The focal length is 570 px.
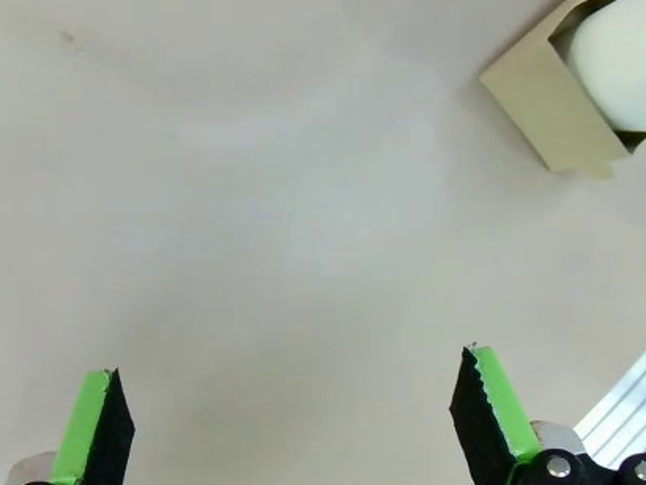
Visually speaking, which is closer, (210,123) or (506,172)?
(210,123)

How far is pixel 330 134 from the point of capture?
34.8 centimetres

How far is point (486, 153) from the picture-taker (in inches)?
14.39

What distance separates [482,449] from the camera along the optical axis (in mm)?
118

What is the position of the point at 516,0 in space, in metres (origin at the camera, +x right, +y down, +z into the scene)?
(0.140, -0.169, 0.366)

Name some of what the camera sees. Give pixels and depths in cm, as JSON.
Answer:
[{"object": "carrier", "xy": [550, 107], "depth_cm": 31.5}]

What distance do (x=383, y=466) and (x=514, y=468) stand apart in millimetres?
285

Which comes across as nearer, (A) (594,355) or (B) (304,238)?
(B) (304,238)

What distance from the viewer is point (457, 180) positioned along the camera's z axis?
36.3 centimetres

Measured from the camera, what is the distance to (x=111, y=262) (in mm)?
329

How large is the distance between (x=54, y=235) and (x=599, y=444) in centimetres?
57.5

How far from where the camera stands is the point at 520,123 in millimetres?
358

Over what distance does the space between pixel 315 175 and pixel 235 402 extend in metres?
0.149

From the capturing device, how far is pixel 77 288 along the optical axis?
327 millimetres

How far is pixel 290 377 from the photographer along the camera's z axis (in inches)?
13.81

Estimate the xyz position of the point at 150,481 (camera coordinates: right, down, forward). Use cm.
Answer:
(-10.9, 15.7, 33.9)

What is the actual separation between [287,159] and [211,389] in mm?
150
